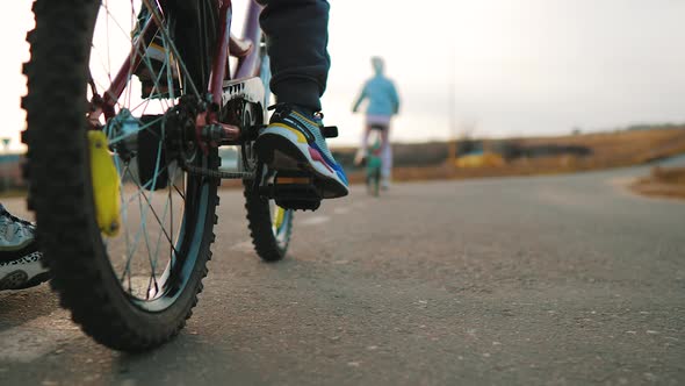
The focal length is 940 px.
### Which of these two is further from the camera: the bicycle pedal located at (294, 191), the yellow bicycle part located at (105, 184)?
The bicycle pedal.

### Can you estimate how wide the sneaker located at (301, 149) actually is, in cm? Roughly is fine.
Roughly 9 centimeters.

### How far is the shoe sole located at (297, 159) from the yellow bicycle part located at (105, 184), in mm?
Roughly 391 millimeters.

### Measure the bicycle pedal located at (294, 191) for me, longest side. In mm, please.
Roughly 94 millimeters.

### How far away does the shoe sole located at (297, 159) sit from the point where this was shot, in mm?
Roughly 1392 millimeters.

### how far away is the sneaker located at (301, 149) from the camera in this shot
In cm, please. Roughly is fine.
Roughly 139 centimeters.

